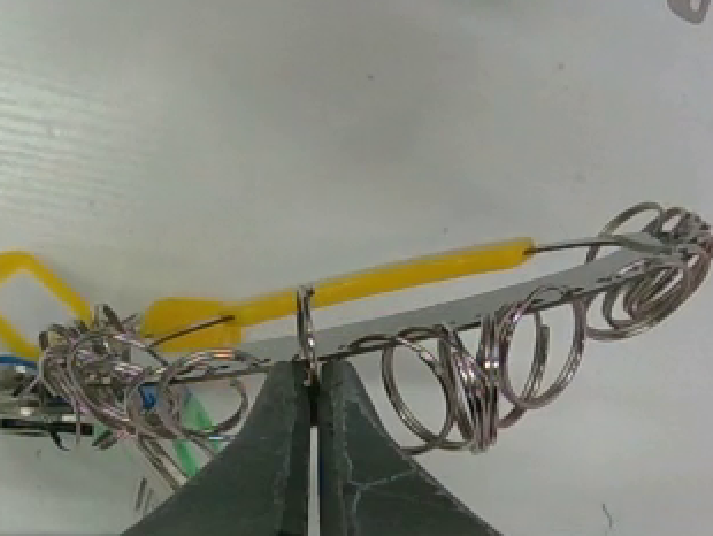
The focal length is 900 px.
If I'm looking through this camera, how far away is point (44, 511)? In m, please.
~0.249 metres
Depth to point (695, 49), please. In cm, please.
~36.9 centimetres
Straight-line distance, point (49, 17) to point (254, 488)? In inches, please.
~8.5 inches
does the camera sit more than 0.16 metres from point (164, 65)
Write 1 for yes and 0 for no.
1
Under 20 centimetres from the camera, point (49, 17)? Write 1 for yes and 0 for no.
0
